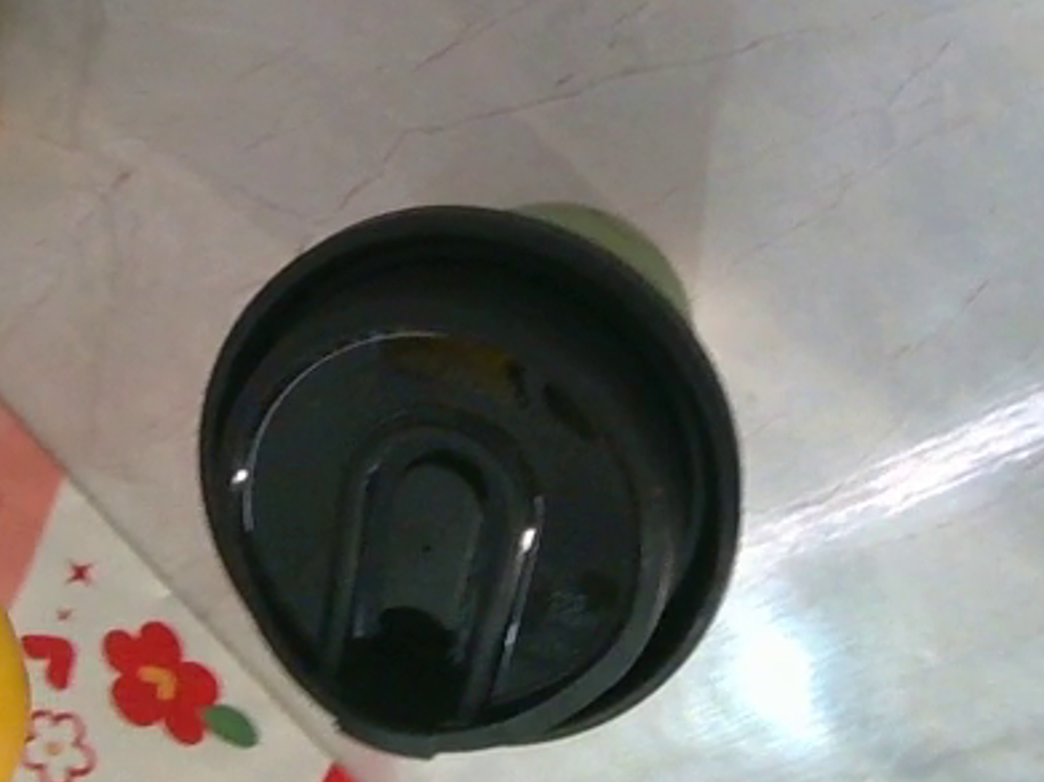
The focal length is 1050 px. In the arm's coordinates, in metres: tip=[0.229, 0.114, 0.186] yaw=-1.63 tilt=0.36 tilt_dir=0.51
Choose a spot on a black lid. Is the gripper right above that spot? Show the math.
Black lid: pixel (468, 444)
Going straight down, the gripper lands at: (618, 448)
Error right in the picture ≈ -0.021 m
Error up in the picture ≈ 0.001 m
Picture right, in the arm's axes = (cos(yaw), sin(yaw)) = (cos(-1.63), sin(-1.63)) = (-0.059, -0.998)
Picture up, in the arm's axes = (-sin(yaw), cos(yaw)) = (0.998, -0.059)
Move = error right * picture right + error up * picture up = -0.021 * (-0.059, -0.998) + 0.001 * (0.998, -0.059) = (0.002, 0.021) m
New position = tip + move = (0.229, 0.114) + (0.002, 0.021) = (0.231, 0.135) m
Length of the move = sqrt(0.002^2 + 0.021^2) = 0.021 m
Lined up (within 0.02 m)? 0.021 >= 0.02, so no
